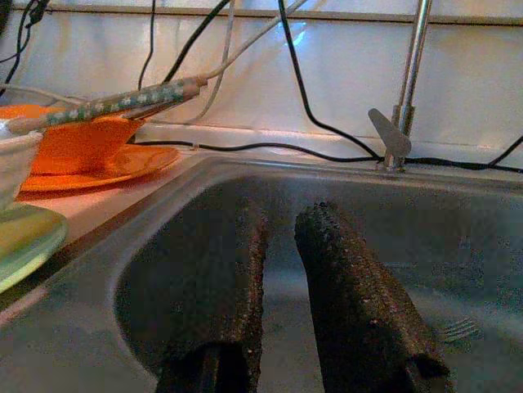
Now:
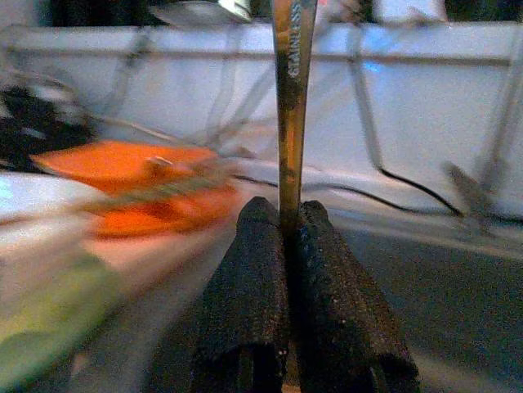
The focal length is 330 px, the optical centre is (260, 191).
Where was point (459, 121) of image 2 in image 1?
[375, 75]
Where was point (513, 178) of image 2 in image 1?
[420, 125]
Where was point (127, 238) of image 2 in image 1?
[57, 196]
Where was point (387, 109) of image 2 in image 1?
[312, 66]
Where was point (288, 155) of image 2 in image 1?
moved
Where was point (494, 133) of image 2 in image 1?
[405, 81]
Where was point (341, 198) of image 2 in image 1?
[277, 155]
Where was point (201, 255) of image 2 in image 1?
[148, 203]
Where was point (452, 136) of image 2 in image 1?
[370, 89]
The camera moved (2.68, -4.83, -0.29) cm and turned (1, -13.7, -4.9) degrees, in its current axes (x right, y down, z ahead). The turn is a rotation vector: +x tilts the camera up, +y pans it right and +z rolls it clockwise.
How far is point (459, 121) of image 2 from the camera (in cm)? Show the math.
Same point in image 1: (375, 75)
Lens distortion: small
Without the rotation = (375, 75) rotated by (-1, 13.7, 4.9) degrees = (483, 82)
Shift in y = 82 - 121 = -39 px
Pixels from centre = 82 - 191 = -109 px
Depth = (focal length * move down - pixels from centre * move ahead) / shift = (330 * (-4.83) - (-109) * (-0.29)) / (-39) = (-1593.9 - 31.61) / (-39) = -1625.51 / (-39) = 41.7 cm
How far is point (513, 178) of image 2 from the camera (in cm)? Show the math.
Same point in image 1: (420, 125)
Lens distortion: small
Without the rotation = (420, 125) rotated by (-1, 13.7, 4.9) degrees = (538, 140)
Shift in y = 140 - 178 = -38 px
Pixels from centre = 140 - 191 = -51 px
Depth = (focal length * move down - pixels from centre * move ahead) / shift = (330 * (-4.83) - (-51) * (-0.29)) / (-38) = (-1593.9 - 14.79) / (-38) = -1608.69 / (-38) = 42.3 cm
